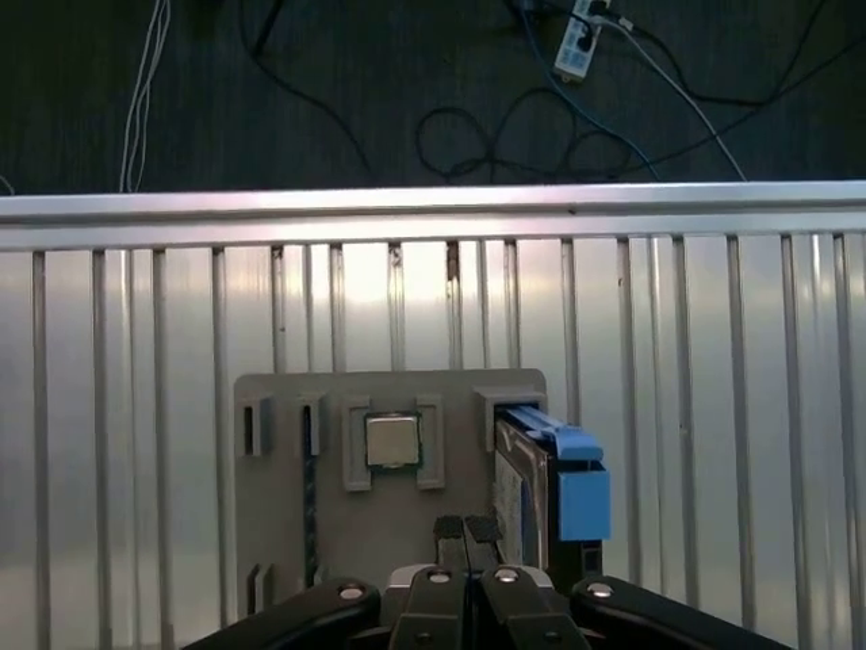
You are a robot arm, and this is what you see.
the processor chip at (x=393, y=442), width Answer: 3.4 cm.
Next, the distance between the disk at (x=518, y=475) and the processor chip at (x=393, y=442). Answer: 11.0 cm.
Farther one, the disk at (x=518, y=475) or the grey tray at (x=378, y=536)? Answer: The grey tray.
